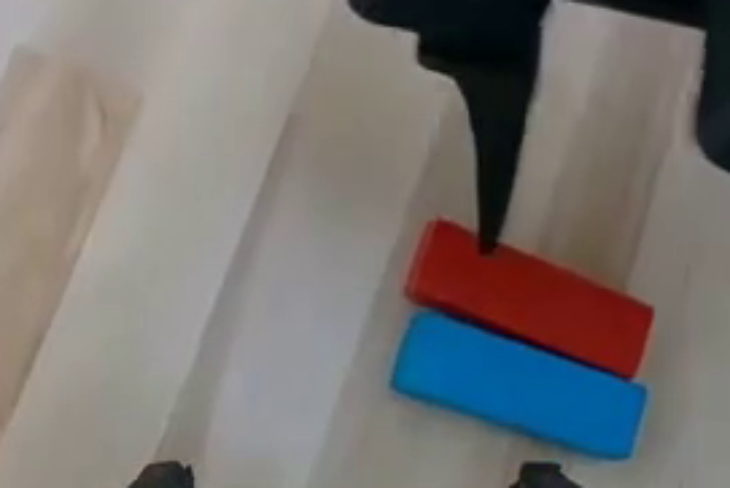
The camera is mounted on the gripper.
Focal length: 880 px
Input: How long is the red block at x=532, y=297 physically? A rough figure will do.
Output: Roughly 0.08 m.
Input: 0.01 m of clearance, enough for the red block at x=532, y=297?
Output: Nope.
